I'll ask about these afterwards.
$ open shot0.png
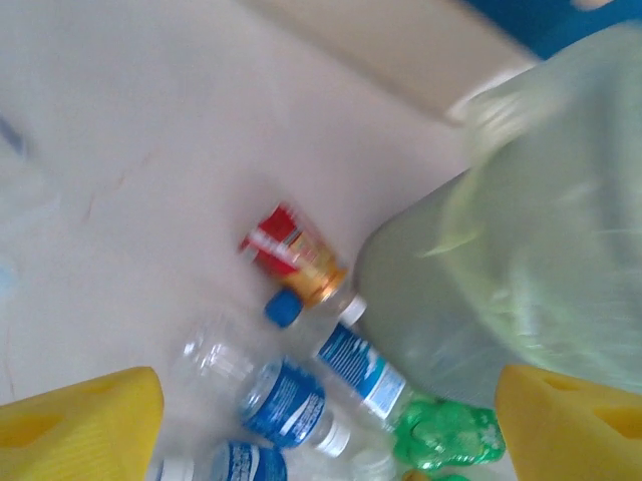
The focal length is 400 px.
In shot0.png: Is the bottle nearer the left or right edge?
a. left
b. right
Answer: b
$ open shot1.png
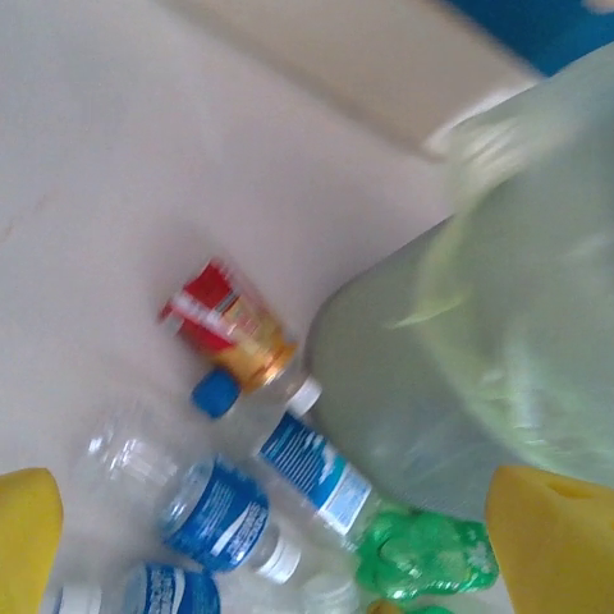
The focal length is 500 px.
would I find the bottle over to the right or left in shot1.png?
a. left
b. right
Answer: b
